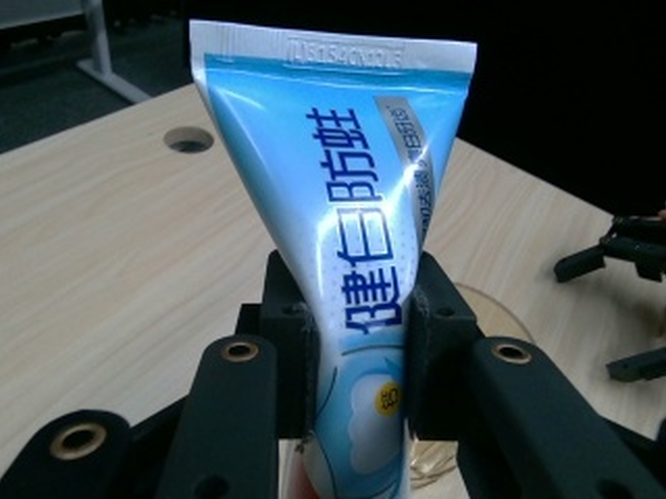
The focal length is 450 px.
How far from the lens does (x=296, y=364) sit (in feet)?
0.261

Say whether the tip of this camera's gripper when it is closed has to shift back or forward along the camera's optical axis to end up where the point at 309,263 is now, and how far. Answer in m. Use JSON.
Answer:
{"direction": "back", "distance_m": 0.030}

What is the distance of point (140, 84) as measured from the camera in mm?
1779

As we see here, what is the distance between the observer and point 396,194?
0.294 feet

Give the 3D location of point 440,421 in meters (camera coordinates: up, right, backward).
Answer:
(-0.031, 0.019, -0.082)

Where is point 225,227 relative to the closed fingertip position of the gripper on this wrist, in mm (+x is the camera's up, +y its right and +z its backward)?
(26, -93, -261)

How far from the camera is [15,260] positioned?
30.7 centimetres

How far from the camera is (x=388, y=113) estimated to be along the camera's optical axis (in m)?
0.095

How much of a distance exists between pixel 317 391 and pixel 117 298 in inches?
10.40

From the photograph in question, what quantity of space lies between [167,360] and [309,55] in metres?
0.240

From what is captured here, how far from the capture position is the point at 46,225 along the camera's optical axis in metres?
0.335

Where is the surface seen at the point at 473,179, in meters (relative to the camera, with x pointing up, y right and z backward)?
(0.076, 0.153, -0.503)

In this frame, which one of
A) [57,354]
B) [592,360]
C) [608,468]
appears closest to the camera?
[608,468]

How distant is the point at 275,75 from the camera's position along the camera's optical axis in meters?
0.091

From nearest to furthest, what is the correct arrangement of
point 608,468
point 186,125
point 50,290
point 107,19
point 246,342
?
point 608,468 < point 246,342 < point 50,290 < point 186,125 < point 107,19

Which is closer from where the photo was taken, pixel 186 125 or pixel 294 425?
pixel 294 425

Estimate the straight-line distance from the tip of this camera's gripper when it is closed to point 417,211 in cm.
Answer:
3.1

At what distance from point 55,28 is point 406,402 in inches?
92.83

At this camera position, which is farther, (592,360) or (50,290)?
(592,360)

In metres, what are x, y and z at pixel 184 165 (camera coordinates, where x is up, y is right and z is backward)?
(0.080, -0.141, -0.420)

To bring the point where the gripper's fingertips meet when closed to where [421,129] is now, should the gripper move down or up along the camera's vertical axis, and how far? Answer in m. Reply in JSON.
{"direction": "up", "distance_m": 0.033}

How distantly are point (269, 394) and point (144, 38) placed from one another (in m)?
2.403

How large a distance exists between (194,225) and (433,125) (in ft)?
0.994

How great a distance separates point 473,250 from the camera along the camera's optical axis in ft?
1.395

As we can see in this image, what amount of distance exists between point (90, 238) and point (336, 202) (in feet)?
1.022

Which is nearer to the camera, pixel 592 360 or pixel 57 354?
pixel 57 354

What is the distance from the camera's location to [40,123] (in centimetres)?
147.6
